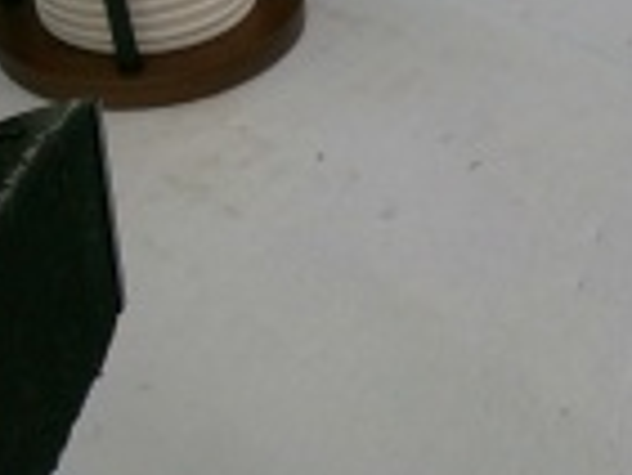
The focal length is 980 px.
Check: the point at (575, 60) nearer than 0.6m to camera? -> Yes
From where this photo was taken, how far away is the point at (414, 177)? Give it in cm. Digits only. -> 27.1
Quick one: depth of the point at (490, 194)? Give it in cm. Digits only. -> 26.4
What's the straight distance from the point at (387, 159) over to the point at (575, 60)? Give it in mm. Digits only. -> 80
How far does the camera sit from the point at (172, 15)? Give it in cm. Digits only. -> 29.8
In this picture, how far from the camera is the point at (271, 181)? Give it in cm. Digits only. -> 27.3
